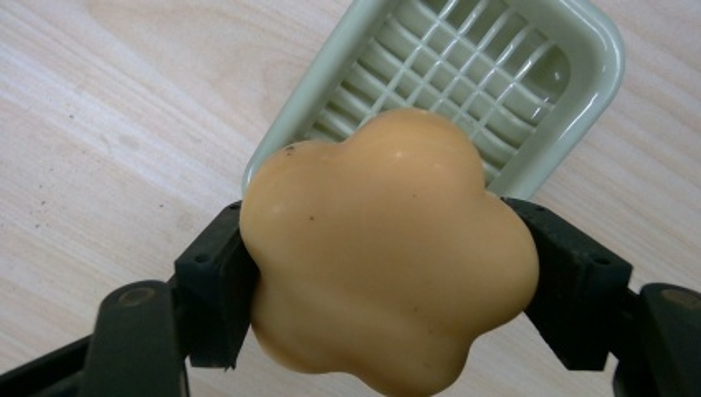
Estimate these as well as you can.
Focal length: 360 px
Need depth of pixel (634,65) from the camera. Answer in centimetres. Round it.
15 cm
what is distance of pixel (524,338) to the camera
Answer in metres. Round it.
0.17 m
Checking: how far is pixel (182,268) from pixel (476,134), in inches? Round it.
5 in
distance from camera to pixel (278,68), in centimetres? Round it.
15 cm
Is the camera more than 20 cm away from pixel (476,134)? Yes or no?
no
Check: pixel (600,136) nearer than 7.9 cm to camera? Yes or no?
no
